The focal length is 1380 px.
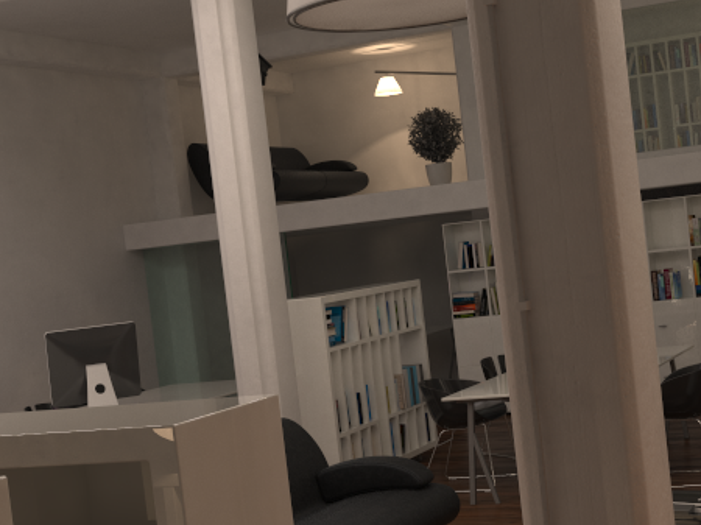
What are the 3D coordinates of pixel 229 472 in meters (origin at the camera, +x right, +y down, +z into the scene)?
(-0.32, 0.56, 3.66)

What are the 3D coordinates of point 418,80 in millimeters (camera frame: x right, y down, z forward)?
(1099, -2930, 22313)

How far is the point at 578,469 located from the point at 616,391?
277 millimetres

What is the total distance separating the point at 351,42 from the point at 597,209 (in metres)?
14.6

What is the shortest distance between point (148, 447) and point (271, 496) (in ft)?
1.63

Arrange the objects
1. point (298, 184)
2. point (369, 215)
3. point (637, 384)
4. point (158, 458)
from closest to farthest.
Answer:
point (158, 458), point (637, 384), point (369, 215), point (298, 184)

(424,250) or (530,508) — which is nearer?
(530,508)

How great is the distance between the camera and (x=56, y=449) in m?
3.61

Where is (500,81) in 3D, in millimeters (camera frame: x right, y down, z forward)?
(465, -557, 4259)

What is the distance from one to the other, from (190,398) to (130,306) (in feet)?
15.4

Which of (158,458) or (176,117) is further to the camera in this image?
(176,117)

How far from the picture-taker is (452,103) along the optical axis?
22.1 meters

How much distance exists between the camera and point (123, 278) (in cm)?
1897

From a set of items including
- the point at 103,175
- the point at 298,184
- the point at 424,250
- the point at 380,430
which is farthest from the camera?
the point at 424,250

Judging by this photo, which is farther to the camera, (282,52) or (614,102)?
(282,52)

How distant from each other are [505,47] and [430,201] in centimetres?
1287

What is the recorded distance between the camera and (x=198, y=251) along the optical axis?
19061mm

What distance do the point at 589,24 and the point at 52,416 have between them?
197cm

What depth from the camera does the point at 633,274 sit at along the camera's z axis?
4296 mm

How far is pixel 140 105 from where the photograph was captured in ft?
64.9

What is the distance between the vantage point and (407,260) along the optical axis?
22.6 meters

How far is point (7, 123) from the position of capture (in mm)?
17147

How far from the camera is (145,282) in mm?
19434
